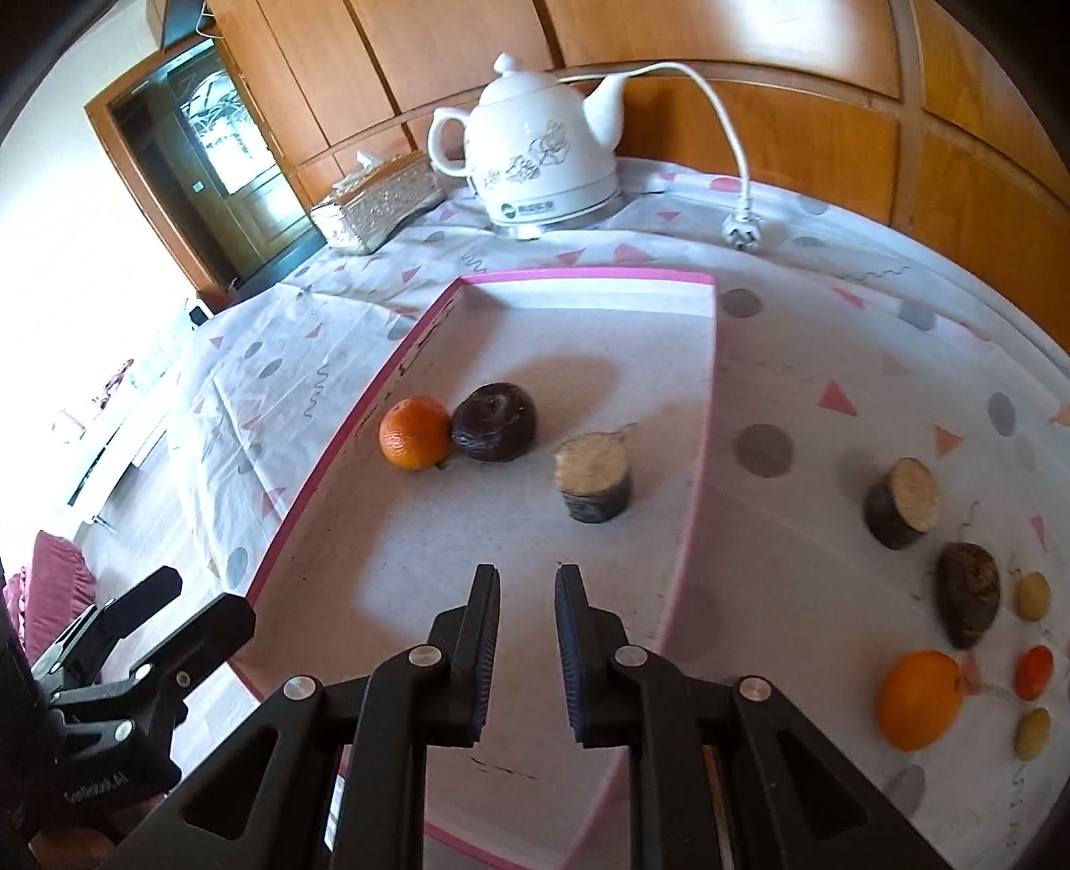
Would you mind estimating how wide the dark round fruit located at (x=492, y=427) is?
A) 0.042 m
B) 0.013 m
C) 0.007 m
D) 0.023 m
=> A)
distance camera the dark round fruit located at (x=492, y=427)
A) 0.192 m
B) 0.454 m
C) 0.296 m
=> A)
